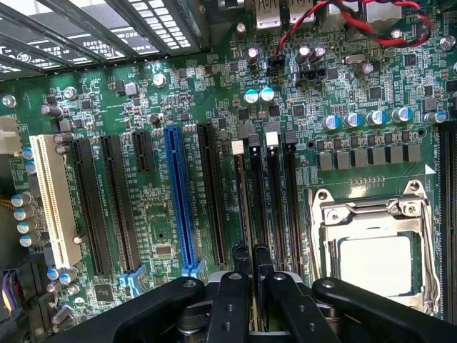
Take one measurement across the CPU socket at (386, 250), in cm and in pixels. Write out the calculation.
True size: about 7.4 cm
Edge pixels: (312, 257), (433, 246)
Size in pixels = sqrt((433 - 312)^2 + (257 - 246)^2) = 121 px
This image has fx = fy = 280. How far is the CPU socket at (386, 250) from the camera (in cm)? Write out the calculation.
Distance = focal length * true size / size in pixels = 280 * 7.4 / 121 = 17.1 cm
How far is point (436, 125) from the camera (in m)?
0.166
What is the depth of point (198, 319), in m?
0.096
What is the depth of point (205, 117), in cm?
17.4
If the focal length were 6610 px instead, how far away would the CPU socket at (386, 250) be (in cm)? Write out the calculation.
Distance = focal length * true size / size in pixels = 6610 * 7.4 / 121 = 404.2 cm
